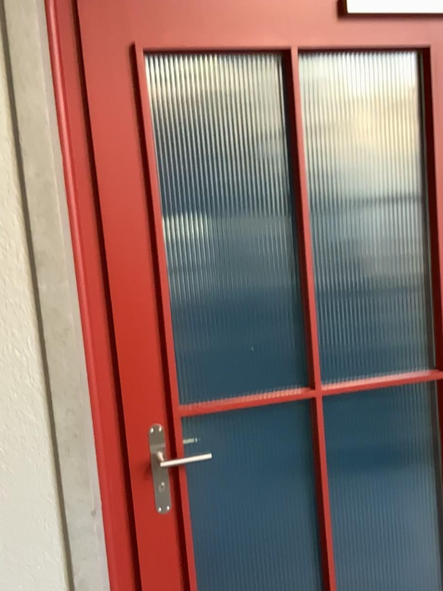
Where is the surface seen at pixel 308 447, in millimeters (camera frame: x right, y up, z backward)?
(236, -414, -2084)

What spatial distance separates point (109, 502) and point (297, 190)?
0.93 metres

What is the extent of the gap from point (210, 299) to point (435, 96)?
2.70ft

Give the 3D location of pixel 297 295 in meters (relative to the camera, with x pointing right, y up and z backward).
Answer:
(0.20, 0.00, -2.05)

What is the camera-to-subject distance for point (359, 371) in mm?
2150

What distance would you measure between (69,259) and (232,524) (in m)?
0.81

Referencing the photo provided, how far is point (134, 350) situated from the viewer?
1.93 m

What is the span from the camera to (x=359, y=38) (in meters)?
2.04

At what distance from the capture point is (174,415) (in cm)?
195

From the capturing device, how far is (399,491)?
6.99 feet

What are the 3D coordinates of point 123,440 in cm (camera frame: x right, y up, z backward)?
(-25, -36, -195)

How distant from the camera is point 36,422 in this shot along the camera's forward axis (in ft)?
5.96

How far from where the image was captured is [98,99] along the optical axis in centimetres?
189

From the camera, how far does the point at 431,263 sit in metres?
2.10

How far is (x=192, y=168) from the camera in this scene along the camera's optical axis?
2905mm
